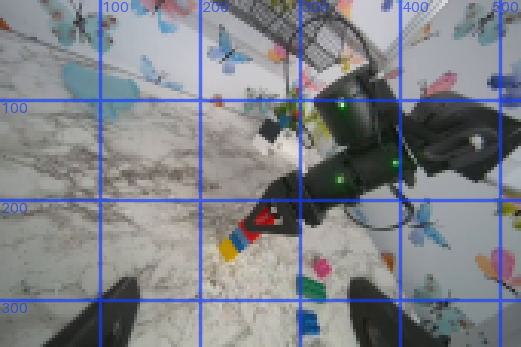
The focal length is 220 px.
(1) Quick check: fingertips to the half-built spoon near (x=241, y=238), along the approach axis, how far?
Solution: That'd be 8.3 in.
